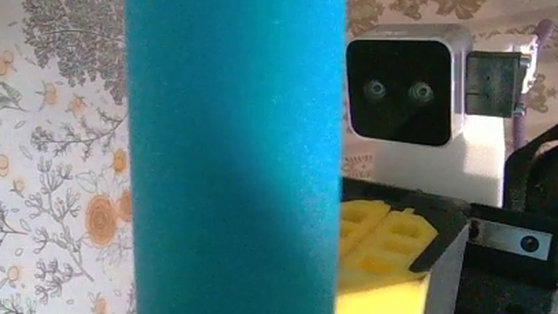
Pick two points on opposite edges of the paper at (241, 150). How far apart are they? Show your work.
Physical span ≈ 2.2 cm
Edge pixels: (130, 150), (339, 150)
Apparent span = 339 - 130 = 209 px
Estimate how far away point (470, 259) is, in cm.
19.7
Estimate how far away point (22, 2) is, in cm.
36.0
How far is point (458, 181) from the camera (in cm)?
20.5
